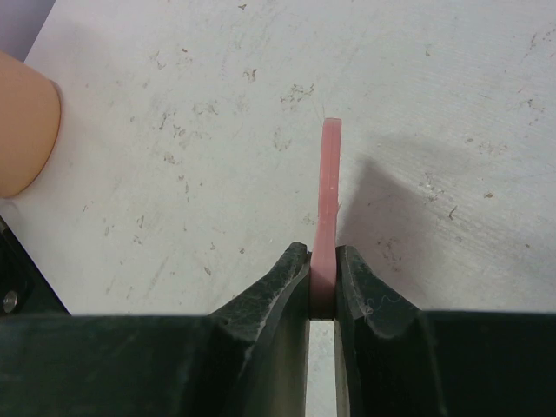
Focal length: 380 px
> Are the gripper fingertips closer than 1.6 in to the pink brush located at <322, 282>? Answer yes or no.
yes
